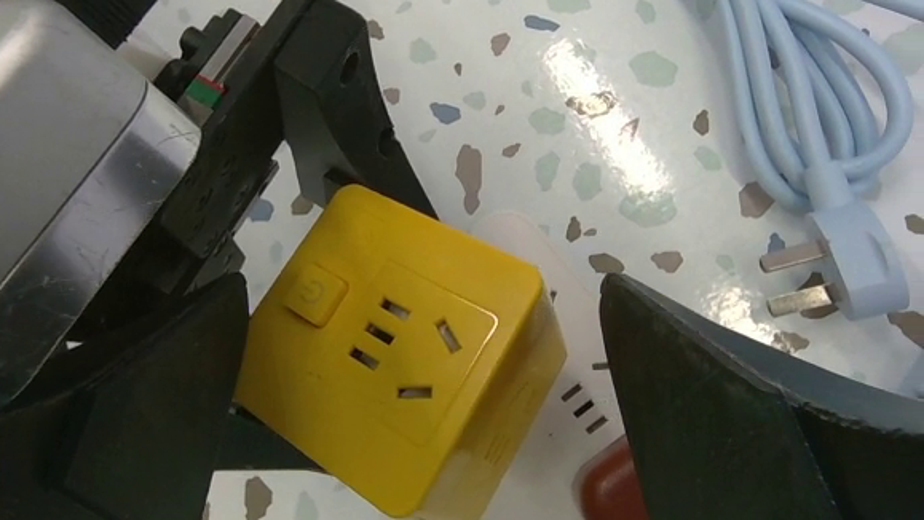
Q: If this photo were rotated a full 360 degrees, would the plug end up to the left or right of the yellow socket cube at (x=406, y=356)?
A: right
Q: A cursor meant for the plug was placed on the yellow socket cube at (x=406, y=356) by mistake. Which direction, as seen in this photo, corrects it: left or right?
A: right
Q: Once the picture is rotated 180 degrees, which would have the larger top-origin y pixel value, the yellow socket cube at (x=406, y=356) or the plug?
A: the plug
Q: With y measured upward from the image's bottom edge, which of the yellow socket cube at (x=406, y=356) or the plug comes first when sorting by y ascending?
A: the yellow socket cube
